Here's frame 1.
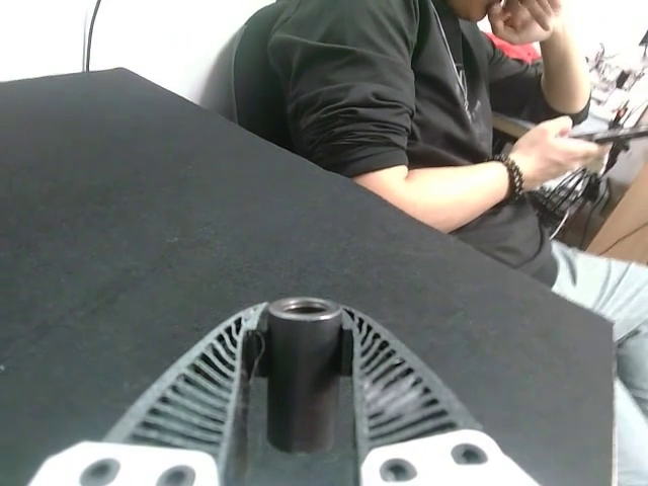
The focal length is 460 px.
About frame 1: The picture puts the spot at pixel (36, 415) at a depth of 20 centimetres.
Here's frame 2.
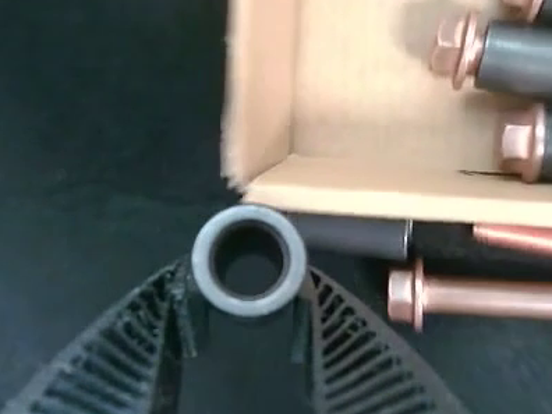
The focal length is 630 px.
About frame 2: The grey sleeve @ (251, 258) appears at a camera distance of 13 centimetres.
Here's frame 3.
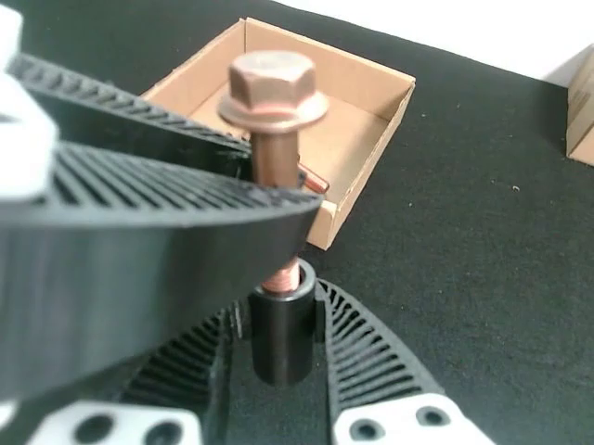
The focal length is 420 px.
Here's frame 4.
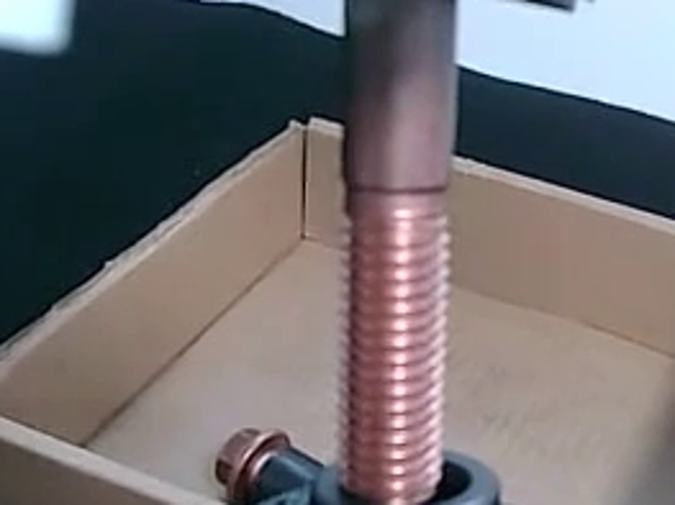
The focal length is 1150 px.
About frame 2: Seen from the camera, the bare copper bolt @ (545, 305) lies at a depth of 18 centimetres.
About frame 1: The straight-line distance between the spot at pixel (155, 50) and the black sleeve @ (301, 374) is 65 centimetres.
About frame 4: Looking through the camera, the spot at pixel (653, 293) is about 33 centimetres away.
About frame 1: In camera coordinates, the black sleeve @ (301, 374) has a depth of 12 centimetres.
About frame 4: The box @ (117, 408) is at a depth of 31 centimetres.
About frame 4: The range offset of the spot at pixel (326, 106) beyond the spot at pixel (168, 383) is 14 centimetres.
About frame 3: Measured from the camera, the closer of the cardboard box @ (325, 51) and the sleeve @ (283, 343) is the sleeve.
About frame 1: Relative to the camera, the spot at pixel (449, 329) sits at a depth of 31 centimetres.
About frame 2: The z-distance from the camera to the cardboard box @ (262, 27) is 17 centimetres.
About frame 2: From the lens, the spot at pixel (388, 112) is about 19 centimetres away.
